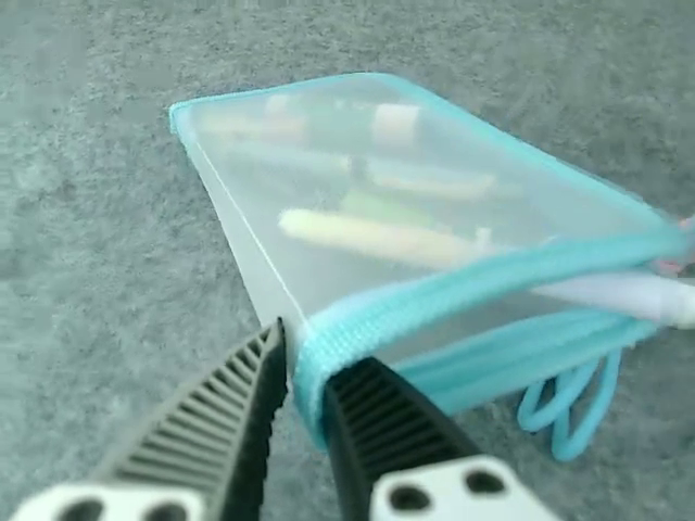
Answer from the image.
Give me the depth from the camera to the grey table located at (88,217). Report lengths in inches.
Roughly 9 in from the viewpoint.
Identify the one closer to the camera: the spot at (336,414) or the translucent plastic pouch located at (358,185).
The nearer one is the spot at (336,414).
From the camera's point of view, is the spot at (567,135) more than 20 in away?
No
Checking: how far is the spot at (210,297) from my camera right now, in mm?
About 210 mm.
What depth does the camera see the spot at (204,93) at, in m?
I'd say 0.26 m.
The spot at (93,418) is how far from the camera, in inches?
It's roughly 7 in from the lens.
